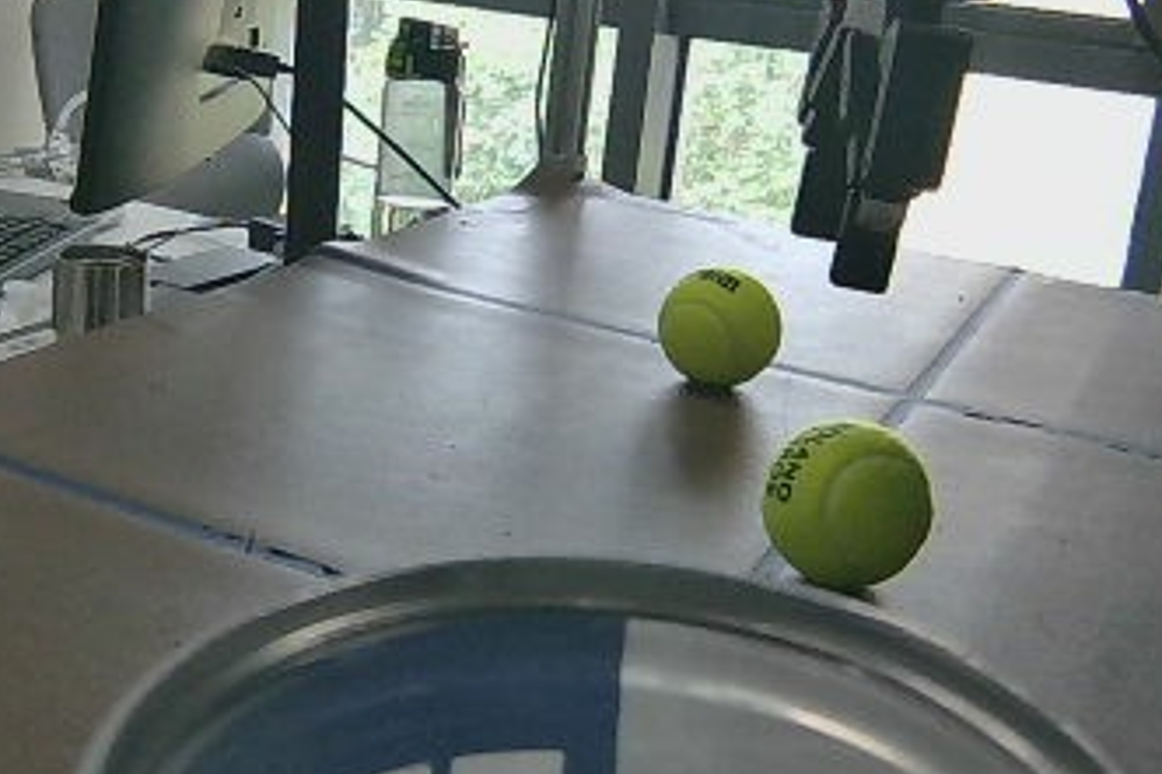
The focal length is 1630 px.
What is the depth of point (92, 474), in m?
0.702
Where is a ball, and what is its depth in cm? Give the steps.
Position in the image: (852, 492)
Edges: (788, 443), (907, 562)
Size in pixels = √((907 − 788)² + (562 − 443)²) = 168 px
True size ≈ 6.4 cm
Distance from the camera = focal length × true size / size in pixels = 1630 × 6.4 / 168 = 62.1 cm
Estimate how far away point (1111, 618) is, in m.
0.654
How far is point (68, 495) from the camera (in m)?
0.679
